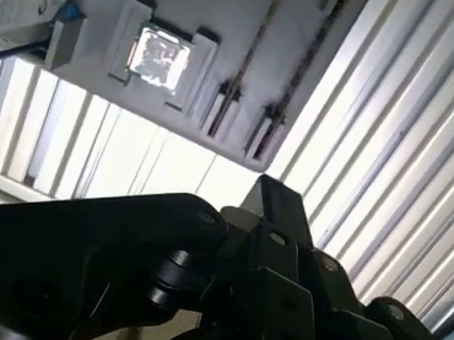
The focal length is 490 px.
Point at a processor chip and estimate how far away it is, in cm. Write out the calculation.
Position in the image: (160, 55)
Edge pixels: (134, 46), (185, 70)
Apparent size = √((185 - 134)² + (70 - 46)²) = 56 px
True size ≈ 3.7 cm
Depth = focal length × true size / apparent size = 490 × 3.7 / 56 = 32.4 cm
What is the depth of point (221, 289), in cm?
10.5
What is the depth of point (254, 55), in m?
0.331
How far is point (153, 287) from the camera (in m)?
0.105
